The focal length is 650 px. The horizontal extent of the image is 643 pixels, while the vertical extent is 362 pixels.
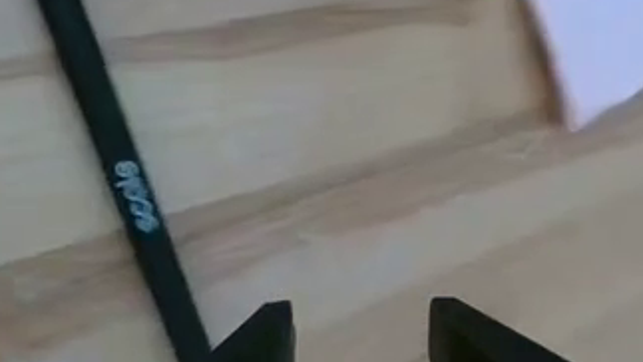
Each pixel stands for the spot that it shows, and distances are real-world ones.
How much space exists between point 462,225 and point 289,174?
0.071 meters

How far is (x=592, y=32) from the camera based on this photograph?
252 millimetres

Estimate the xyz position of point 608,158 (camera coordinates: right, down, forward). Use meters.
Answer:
(0.116, -0.009, 0.266)

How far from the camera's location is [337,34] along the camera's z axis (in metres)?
0.198

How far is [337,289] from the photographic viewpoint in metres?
0.201

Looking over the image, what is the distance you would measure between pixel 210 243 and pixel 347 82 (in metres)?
0.065

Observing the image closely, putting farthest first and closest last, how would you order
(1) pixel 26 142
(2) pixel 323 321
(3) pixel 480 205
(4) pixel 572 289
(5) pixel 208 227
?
1. (4) pixel 572 289
2. (3) pixel 480 205
3. (2) pixel 323 321
4. (5) pixel 208 227
5. (1) pixel 26 142

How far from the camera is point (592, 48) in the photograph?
0.252 metres

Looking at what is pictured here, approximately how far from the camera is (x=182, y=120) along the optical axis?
17.3cm

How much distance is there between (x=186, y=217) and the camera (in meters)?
0.174

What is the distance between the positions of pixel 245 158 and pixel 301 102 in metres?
0.024

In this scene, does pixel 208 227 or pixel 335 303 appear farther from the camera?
pixel 335 303

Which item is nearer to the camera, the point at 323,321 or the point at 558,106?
the point at 323,321

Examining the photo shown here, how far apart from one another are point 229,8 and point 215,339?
92mm

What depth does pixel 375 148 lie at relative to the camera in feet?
0.677

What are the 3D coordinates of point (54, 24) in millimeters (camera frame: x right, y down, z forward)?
(-64, -38, 154)

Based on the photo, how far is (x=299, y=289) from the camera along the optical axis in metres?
0.193

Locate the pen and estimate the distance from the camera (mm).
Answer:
(112,138), 160 mm
